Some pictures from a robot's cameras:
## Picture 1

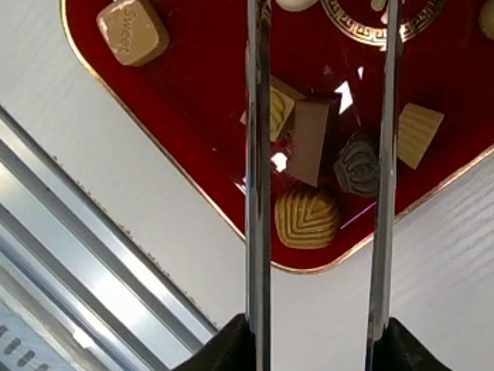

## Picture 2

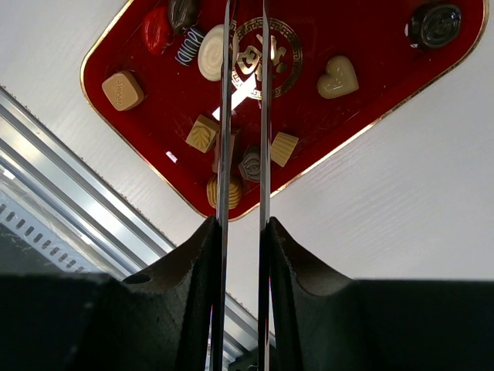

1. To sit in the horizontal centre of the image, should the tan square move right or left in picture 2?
Right.
